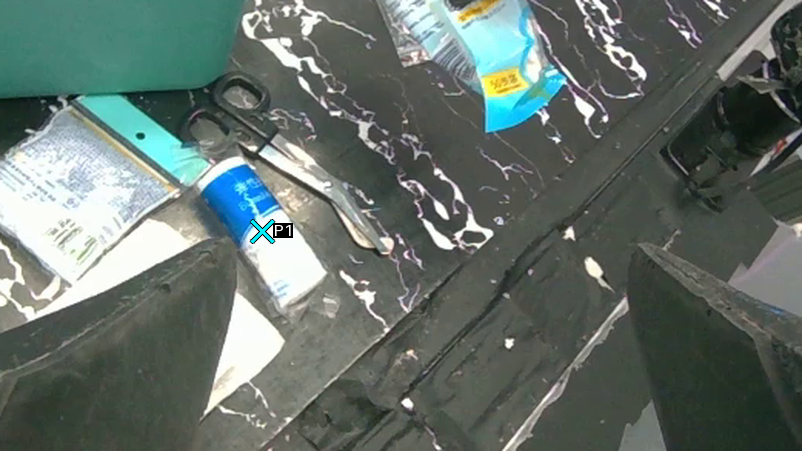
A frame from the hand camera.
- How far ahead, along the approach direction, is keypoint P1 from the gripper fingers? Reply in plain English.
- Close to 0.121 m.
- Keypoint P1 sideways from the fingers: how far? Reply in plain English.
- 0.092 m left to line up with keypoint P1.
